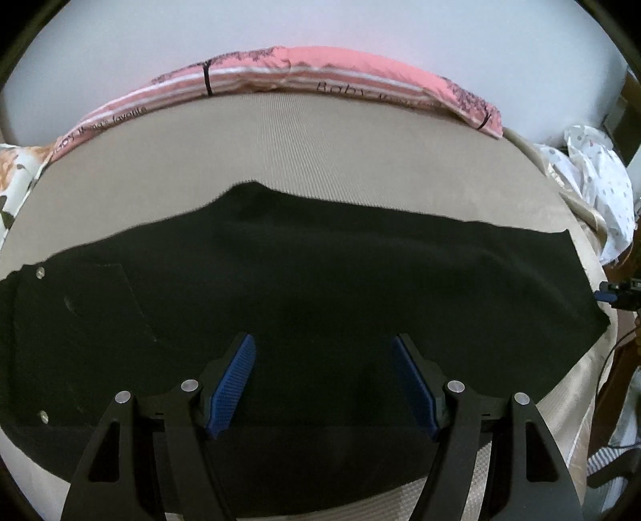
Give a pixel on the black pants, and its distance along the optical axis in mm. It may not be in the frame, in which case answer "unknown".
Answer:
column 305, row 289, 158 millimeters
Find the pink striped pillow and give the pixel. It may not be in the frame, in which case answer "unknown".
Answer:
column 305, row 72
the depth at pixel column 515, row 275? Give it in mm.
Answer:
183 millimeters.
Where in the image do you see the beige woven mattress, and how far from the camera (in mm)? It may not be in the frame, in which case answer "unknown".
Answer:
column 321, row 152, 269 millimeters
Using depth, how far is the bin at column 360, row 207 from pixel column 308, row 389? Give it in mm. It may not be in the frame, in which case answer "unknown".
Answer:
unknown
